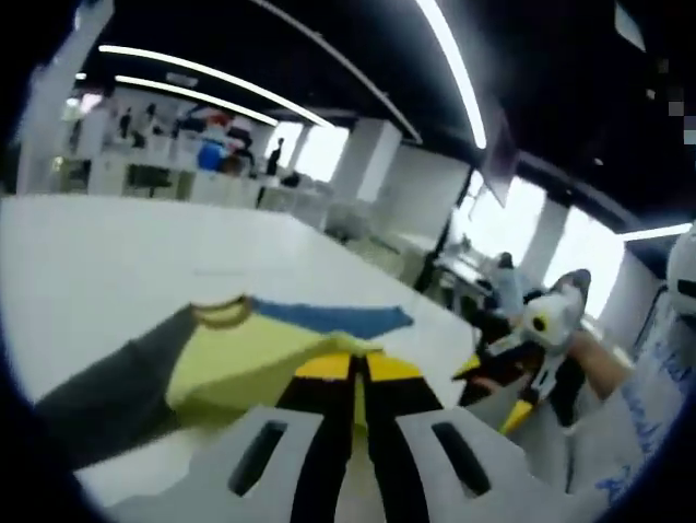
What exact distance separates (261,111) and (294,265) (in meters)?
6.73

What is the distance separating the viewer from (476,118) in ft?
7.45

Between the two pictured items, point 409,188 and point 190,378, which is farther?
point 409,188

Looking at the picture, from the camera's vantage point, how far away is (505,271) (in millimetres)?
2466

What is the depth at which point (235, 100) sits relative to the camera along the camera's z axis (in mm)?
4688

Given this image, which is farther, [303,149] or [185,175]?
[303,149]

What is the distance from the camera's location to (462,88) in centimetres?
176.9

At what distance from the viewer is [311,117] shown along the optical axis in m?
5.06

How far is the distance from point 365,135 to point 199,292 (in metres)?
4.67

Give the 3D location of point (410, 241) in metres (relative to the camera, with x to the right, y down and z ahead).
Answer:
(0.657, -0.213, 2.393)

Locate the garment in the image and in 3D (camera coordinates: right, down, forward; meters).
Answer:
[250, 349], at (-0.159, 0.143, 0.337)

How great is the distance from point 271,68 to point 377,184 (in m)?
3.31

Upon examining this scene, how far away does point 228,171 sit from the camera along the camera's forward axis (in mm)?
2128

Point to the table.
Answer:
(108, 262)

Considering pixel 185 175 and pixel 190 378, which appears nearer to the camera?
pixel 190 378

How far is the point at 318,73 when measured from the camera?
3.11 meters

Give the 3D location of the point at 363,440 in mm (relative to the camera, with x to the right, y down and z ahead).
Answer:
(18, 245, 249)

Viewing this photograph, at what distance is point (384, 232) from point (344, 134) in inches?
104.82

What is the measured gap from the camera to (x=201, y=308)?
0.36 metres
